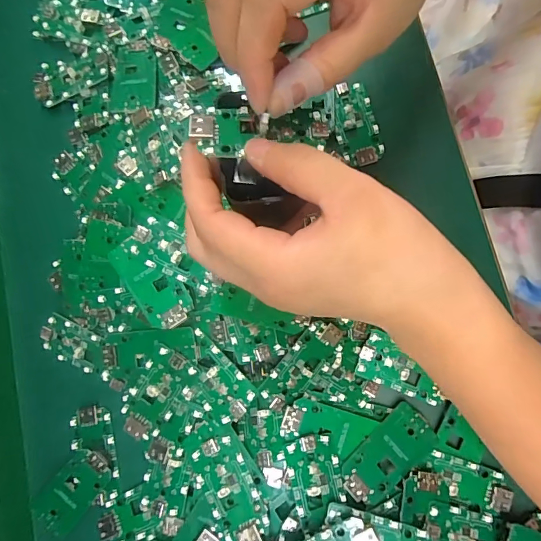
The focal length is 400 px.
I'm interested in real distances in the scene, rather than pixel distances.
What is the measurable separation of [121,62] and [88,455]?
280mm

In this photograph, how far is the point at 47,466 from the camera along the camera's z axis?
0.277 metres

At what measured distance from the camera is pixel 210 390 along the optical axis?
24.9cm

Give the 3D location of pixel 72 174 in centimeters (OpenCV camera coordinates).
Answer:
(-15.1, -7.3, 30.7)

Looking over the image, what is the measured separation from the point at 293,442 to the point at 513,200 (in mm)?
225

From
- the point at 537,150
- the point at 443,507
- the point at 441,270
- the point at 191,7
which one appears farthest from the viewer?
the point at 191,7

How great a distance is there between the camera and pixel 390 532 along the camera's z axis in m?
0.231

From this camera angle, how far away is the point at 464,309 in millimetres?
156

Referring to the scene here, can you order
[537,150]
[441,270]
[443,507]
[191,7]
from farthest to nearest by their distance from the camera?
[191,7], [537,150], [443,507], [441,270]

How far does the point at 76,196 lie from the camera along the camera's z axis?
0.303 metres

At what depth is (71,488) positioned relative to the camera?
272 mm

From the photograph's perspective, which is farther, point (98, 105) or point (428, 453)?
point (98, 105)

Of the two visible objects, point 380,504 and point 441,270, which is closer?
point 441,270

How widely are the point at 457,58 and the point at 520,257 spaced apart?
7.31 inches

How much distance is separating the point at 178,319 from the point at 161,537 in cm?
14.1

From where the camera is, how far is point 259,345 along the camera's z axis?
252 mm

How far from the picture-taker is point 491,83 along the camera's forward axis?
305 millimetres

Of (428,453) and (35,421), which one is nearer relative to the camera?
(428,453)

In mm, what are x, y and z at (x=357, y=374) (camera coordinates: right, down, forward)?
(57, 68, 262)

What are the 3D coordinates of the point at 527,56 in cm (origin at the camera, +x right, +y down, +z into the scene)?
(18.7, -15.5, 29.2)

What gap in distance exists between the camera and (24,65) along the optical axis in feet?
1.089

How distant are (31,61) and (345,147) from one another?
266 millimetres

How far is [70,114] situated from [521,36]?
0.352m
